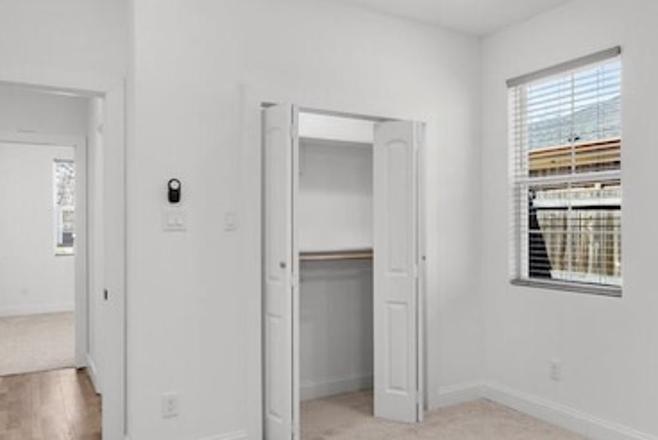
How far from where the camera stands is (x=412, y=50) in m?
4.01

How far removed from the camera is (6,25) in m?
3.03

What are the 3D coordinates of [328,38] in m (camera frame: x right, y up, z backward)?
(0.00, 1.16, -3.67)

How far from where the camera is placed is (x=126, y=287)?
128 inches

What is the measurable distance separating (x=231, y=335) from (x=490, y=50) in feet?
9.11

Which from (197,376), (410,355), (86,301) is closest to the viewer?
(197,376)

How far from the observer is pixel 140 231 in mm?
3064

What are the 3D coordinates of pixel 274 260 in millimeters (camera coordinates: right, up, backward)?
(-310, -234, -3337)

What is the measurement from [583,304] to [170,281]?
248 cm

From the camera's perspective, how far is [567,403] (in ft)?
11.7

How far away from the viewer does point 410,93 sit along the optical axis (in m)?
4.00

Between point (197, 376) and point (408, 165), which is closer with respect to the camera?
point (197, 376)

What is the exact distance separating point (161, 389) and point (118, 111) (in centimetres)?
153

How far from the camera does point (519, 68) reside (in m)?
3.97

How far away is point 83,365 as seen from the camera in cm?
545

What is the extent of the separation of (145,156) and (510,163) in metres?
2.47

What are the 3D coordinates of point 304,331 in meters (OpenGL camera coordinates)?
(-0.17, -0.85, -4.34)

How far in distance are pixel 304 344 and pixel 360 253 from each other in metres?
0.81

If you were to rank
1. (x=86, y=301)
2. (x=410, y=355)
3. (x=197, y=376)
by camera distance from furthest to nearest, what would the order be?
(x=86, y=301)
(x=410, y=355)
(x=197, y=376)

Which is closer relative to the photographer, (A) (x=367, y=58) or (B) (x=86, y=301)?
(A) (x=367, y=58)

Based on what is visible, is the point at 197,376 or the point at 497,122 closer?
the point at 197,376

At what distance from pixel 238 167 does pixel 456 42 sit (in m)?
1.99

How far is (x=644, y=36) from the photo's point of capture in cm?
315
